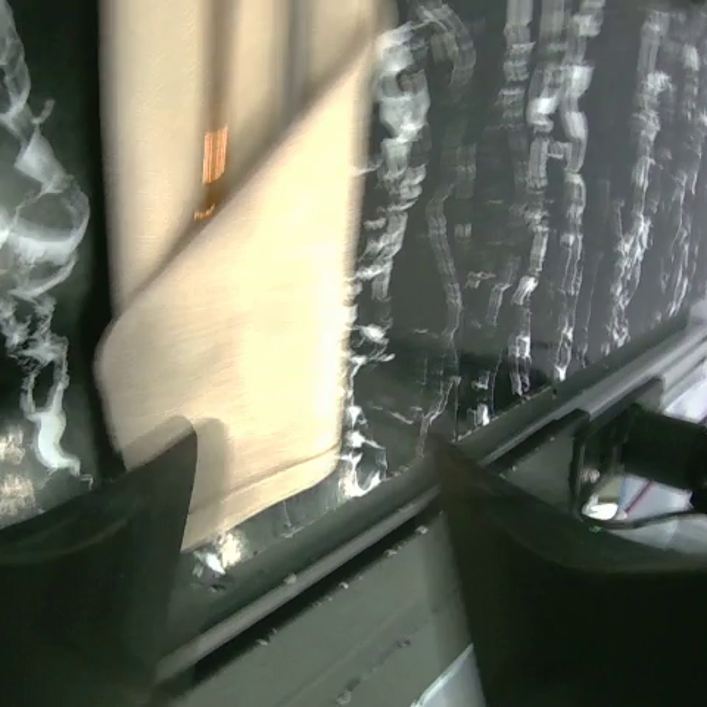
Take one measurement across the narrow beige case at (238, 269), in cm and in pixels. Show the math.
Actual size ≈ 14.8 cm
Endpoints: (233, 526), (244, 49)
Size in the image = √((244 - 233)² + (526 - 49)²) = 477 px
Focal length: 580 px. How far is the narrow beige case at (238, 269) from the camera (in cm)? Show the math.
Distance = focal length · actual size / size in the image = 580 · 14.8 / 477 = 18.0 cm
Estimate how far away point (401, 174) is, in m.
0.247
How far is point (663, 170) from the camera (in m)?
0.480
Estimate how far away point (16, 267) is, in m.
0.148
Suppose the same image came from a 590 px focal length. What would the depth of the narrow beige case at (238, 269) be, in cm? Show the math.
Distance = focal length · actual size / size in the image = 590 · 14.8 / 477 = 18.3 cm
